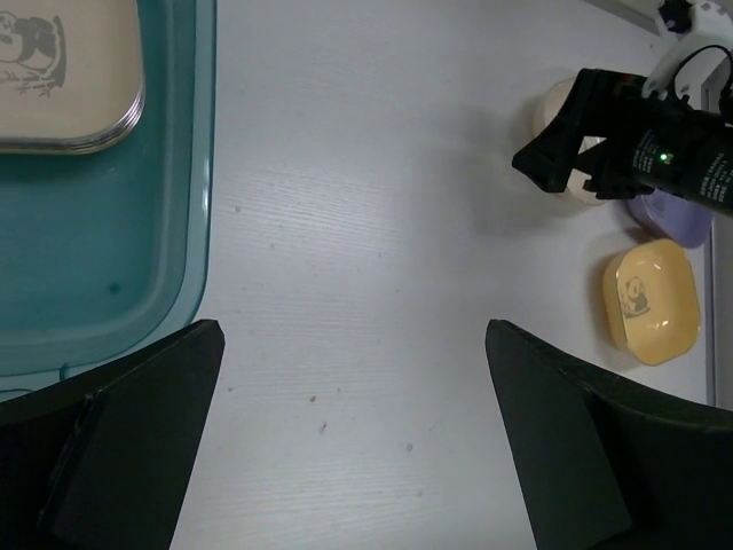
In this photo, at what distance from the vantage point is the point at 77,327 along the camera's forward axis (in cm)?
32.1

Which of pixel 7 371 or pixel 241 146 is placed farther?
pixel 241 146

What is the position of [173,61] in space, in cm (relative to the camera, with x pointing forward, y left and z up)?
(35.0, 15.5, 17.3)

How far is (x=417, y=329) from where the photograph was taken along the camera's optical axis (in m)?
0.433

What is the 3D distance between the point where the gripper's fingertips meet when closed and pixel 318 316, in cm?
24.8

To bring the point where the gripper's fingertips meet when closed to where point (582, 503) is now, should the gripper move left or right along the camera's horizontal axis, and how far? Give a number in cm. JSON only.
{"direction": "right", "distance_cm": 4.7}

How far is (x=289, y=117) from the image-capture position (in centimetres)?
39.5

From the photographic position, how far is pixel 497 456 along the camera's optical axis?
46.3cm

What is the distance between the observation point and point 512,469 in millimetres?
469

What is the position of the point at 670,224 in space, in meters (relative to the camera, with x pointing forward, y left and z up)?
(0.593, -0.402, 0.077)

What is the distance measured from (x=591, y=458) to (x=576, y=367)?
0.074 feet

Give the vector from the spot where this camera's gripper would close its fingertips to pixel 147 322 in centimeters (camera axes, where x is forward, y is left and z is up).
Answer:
(18.6, 16.2, -1.5)

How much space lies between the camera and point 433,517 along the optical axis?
1.405 ft

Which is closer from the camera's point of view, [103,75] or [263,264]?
[103,75]

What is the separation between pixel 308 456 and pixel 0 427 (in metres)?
0.345

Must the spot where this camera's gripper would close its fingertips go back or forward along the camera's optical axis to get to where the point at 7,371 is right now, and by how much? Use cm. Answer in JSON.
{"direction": "forward", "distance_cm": 11.2}

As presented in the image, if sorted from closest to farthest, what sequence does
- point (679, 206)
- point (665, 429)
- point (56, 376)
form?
1. point (665, 429)
2. point (56, 376)
3. point (679, 206)

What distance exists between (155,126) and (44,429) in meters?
0.336

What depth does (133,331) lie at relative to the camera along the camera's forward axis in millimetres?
331

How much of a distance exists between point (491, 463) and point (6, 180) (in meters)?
0.483

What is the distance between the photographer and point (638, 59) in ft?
1.952

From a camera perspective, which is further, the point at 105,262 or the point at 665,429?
the point at 105,262

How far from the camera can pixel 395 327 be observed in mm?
424

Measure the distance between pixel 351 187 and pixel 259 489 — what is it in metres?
0.272

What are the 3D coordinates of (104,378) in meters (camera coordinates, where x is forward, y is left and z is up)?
(0.093, 0.056, -0.020)

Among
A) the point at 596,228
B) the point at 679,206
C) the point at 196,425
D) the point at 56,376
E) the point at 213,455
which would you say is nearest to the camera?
the point at 196,425

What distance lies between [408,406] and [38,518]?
0.375 meters
